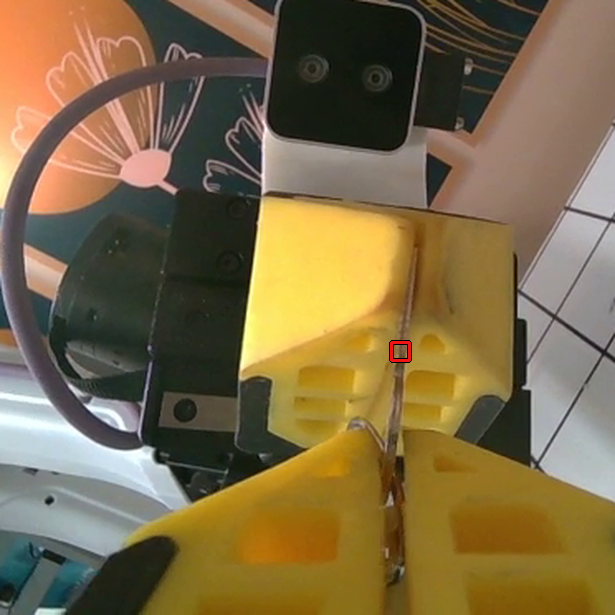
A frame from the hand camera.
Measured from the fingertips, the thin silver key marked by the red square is 0.02m away.
